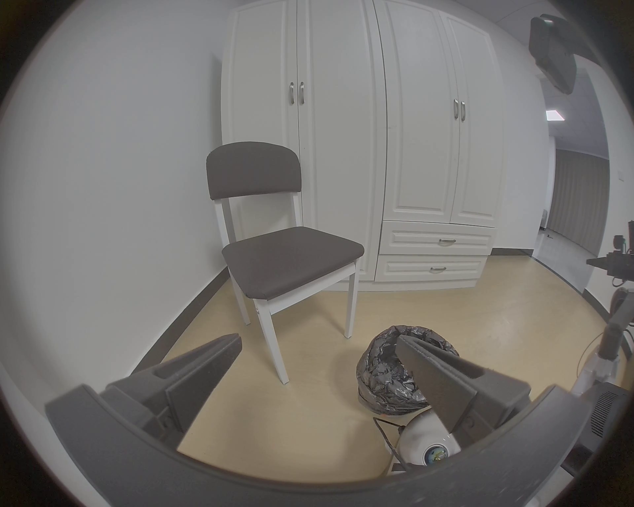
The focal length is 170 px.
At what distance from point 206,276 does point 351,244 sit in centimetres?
89.1

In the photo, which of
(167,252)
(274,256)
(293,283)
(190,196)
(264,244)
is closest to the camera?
(293,283)

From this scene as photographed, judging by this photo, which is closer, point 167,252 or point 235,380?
point 235,380

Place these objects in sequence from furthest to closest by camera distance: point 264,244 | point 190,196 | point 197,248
point 197,248
point 190,196
point 264,244

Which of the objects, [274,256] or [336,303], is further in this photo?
[336,303]

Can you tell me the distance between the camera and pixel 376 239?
2.835ft

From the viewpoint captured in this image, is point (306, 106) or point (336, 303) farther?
point (336, 303)

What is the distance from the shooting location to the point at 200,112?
2.325 feet

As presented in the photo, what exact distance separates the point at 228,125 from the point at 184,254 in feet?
2.291

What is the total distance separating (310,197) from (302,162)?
6.65 inches

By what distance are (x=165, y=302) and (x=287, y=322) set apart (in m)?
0.604

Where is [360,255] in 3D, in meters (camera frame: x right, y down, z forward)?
(0.133, 0.003, 0.518)

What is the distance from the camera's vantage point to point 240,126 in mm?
669

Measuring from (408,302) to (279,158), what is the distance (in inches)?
39.26

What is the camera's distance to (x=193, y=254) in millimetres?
829

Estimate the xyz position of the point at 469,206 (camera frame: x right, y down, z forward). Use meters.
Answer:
(0.848, -0.263, 0.733)

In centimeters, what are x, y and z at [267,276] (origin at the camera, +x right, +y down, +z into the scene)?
(-11.2, 5.2, 38.3)

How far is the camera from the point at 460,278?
0.918m

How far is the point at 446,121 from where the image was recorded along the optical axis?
570 millimetres

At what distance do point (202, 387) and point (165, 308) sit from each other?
88.6cm

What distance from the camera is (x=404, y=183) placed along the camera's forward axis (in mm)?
732

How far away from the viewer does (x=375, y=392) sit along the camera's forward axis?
33.1 cm

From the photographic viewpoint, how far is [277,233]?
67.8 centimetres
